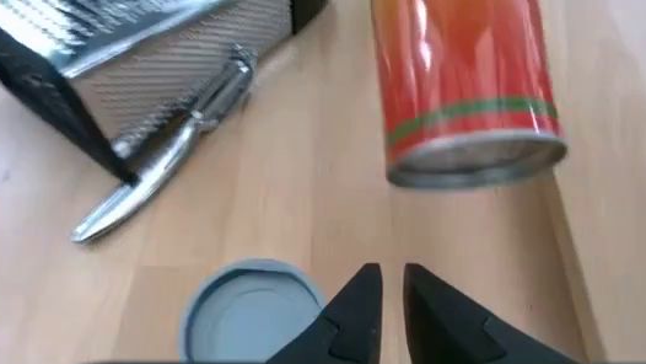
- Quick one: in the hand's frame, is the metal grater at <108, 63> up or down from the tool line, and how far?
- 0.060 m up
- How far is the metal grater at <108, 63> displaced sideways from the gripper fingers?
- 0.135 m to the left
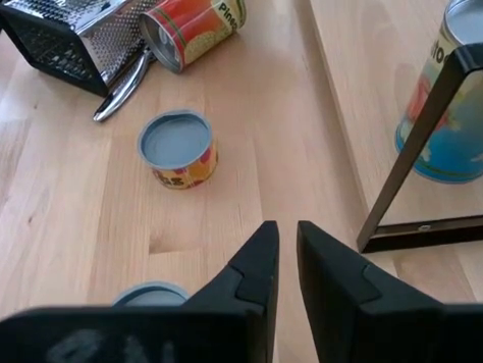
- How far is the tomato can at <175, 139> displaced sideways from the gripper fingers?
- 0.084 m to the left
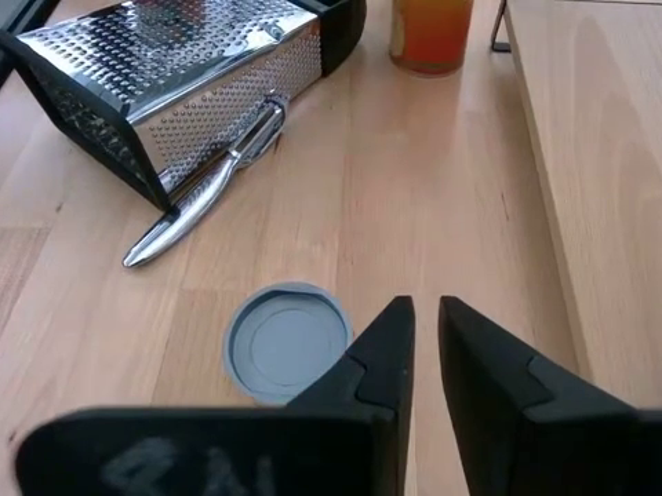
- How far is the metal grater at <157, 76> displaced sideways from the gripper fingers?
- 0.147 m to the left
